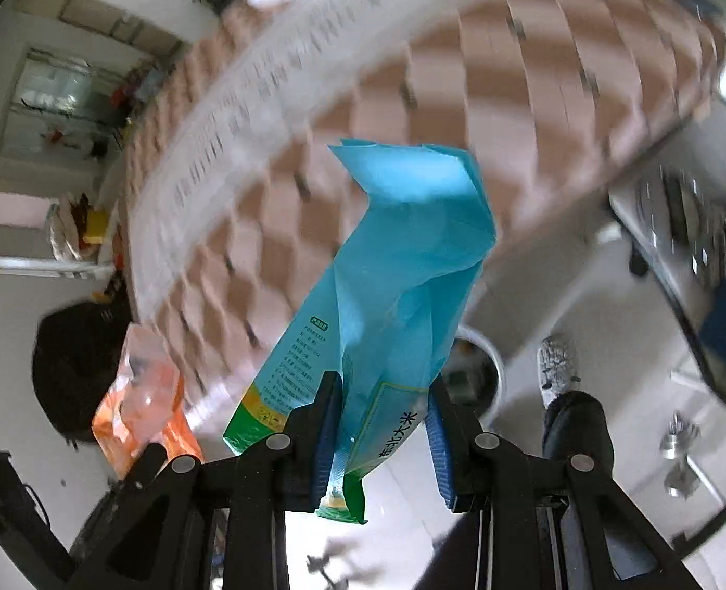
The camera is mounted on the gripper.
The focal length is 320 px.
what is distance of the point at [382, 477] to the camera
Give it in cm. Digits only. 101.0
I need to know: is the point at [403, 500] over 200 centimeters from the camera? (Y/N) N.
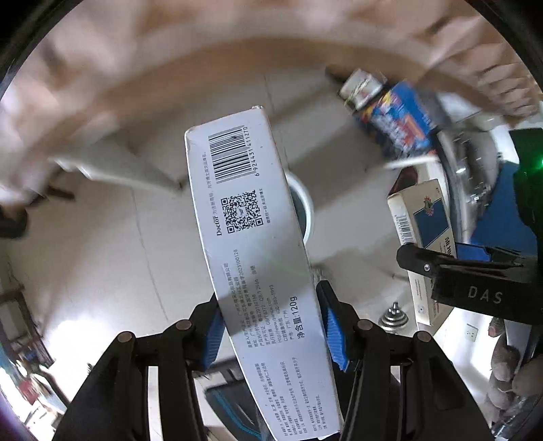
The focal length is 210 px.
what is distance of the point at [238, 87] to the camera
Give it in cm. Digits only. 68.3
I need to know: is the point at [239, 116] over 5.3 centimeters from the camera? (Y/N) Y.
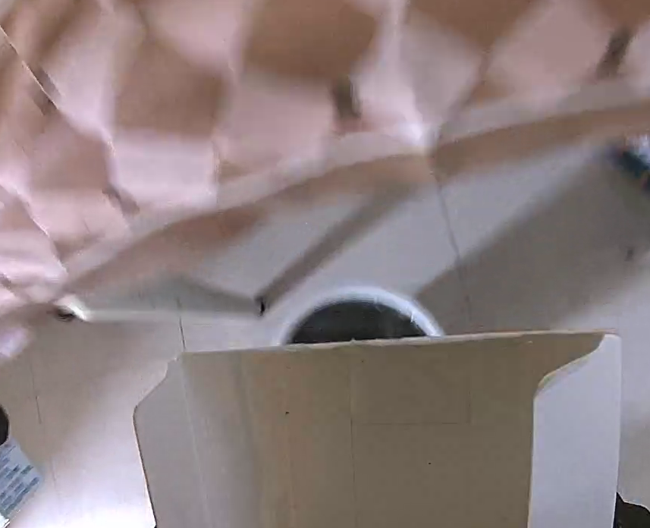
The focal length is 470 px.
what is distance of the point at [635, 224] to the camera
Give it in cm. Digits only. 72.8
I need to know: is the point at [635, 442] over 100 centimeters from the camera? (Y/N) N.
